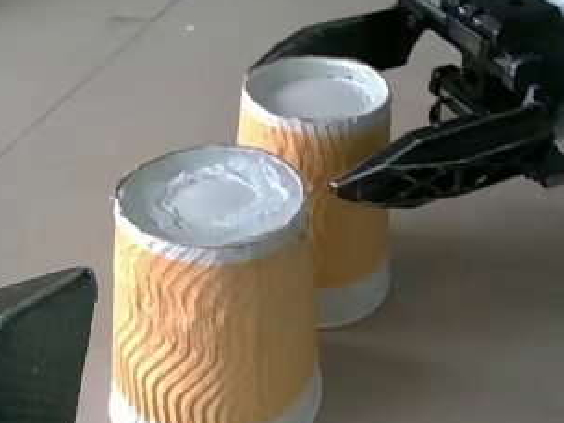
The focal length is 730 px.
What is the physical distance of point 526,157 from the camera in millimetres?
253

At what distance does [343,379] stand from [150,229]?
100 mm

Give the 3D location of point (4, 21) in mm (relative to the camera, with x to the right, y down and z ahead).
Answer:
(-193, -132, 509)

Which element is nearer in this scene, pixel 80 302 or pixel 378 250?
pixel 80 302

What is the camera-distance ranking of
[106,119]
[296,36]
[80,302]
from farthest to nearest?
[106,119]
[296,36]
[80,302]

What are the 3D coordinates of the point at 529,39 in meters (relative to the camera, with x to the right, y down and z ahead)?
(0.085, -0.059, 0.251)

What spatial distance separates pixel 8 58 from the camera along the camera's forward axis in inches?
18.27

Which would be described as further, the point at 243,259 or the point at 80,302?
the point at 243,259

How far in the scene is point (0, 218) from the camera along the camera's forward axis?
1.064 feet

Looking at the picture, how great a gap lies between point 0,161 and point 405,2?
21.0cm

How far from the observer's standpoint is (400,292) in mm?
291

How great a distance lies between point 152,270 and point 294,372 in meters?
0.059

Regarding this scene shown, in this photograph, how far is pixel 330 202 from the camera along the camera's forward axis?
0.251 m

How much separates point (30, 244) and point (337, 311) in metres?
0.136

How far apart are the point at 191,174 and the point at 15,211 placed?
0.148 metres

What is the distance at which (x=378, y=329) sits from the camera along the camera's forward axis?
0.275 metres

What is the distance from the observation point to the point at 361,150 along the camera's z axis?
0.244 m

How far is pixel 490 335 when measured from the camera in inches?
10.77

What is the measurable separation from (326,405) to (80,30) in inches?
13.95

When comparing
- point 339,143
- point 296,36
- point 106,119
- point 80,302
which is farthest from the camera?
point 106,119

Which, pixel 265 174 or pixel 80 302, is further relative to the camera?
pixel 265 174

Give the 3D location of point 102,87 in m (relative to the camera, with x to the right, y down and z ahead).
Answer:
(-0.106, -0.073, 0.433)

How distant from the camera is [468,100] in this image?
0.282 metres
